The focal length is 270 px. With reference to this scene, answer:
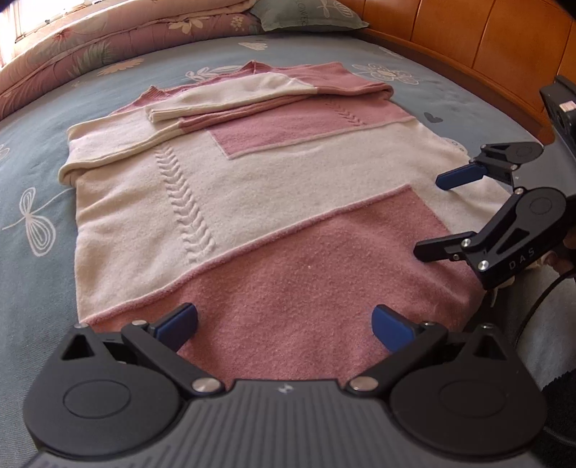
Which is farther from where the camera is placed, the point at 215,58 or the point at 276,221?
the point at 215,58

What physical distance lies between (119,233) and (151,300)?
0.070 metres

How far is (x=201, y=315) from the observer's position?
0.152 meters

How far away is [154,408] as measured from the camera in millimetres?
47

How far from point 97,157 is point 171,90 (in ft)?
0.723

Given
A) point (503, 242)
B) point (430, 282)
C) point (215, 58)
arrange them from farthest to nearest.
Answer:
point (215, 58) → point (430, 282) → point (503, 242)

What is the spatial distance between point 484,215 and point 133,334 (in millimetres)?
312

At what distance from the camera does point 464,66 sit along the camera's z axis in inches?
21.63

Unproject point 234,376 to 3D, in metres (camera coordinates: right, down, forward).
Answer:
(-0.028, 0.073, 0.133)

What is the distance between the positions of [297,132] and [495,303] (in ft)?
0.875

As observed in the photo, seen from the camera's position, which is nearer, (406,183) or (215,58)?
(406,183)

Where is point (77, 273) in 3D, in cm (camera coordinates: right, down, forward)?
(-14.9, 2.2, 14.9)

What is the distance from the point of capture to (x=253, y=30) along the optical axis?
0.746m

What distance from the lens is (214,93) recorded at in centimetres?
32.5

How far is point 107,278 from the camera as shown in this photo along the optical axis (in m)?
0.157

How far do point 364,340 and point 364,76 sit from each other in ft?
1.768

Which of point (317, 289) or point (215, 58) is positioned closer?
point (317, 289)

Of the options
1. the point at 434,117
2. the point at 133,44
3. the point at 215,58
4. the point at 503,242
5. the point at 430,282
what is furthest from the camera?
the point at 133,44

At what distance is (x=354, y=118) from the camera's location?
0.314m

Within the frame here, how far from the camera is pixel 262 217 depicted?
196mm

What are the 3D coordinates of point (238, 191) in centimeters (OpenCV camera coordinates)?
(-3.8, -4.2, 21.1)

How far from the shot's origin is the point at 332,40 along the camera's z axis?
2.417 ft

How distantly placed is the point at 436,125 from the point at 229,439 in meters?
0.460
